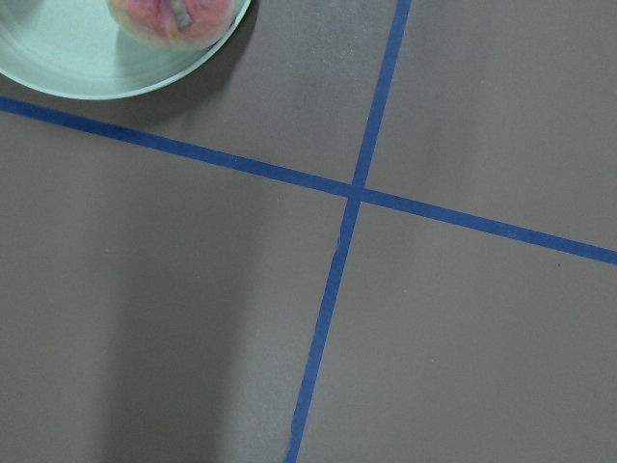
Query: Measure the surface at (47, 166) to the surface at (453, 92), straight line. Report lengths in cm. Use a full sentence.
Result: Between the surface at (47, 166) and the surface at (453, 92), the distance is 30.9 centimeters.
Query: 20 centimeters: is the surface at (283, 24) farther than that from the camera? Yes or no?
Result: Yes.
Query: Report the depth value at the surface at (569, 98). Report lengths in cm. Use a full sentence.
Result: From the viewpoint of this photo, the surface at (569, 98) is 34.4 centimeters away.
